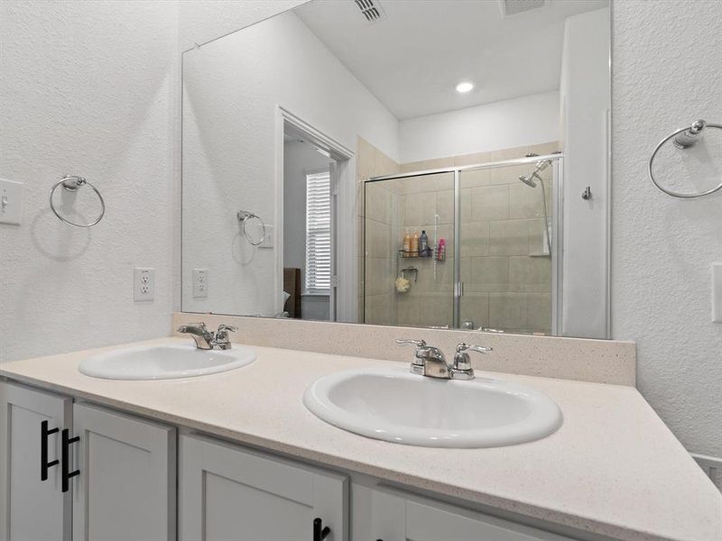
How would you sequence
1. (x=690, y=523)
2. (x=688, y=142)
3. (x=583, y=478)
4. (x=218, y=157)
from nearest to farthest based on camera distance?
1. (x=690, y=523)
2. (x=583, y=478)
3. (x=688, y=142)
4. (x=218, y=157)

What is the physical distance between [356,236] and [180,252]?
824 millimetres

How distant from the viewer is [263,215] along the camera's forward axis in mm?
1481

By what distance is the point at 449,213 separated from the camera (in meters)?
1.15

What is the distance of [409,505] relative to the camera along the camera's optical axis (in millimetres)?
554

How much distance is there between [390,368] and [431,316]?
216 mm

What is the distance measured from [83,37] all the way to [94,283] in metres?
0.81

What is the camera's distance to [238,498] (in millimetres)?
697

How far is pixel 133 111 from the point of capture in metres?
1.42

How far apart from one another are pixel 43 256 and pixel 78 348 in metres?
0.32

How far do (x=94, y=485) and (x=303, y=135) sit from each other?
3.88 feet

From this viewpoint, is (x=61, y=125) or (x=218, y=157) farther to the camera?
(x=218, y=157)

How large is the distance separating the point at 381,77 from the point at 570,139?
0.60m

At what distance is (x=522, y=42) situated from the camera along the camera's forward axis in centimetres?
106

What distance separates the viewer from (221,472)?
2.34 ft

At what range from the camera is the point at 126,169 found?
1400 millimetres

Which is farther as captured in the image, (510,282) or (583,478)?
(510,282)

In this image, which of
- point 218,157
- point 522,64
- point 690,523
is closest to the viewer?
point 690,523

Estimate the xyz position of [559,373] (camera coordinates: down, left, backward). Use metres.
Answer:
(0.27, -0.51, -0.98)

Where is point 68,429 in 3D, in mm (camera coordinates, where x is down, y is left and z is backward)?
(388, 713, -932)

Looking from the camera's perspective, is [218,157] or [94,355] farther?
[218,157]

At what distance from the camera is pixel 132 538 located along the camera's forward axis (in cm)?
84

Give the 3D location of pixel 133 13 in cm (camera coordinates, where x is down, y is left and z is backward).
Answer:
(-97, 86, -144)
